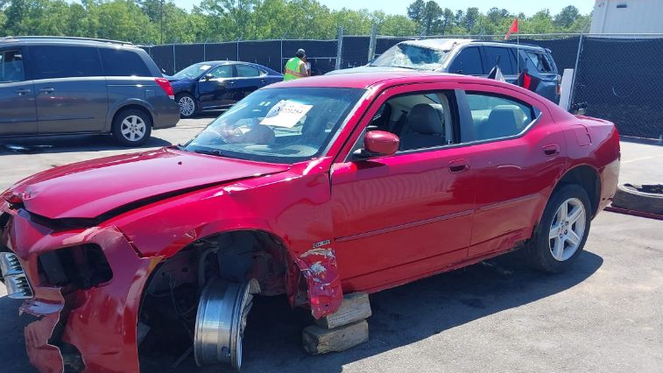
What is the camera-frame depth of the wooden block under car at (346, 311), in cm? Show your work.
Edge pixels: (316, 320), (370, 305)
Actual span across the line of sight ≈ 36.0 cm
Span in the image = sqrt((370 - 316)^2 + (320 - 305)^2) = 56 px
Focal length ≈ 600 px
Distance = focal length * actual span / span in the image = 600 * 36.0 / 56 = 385.7 cm
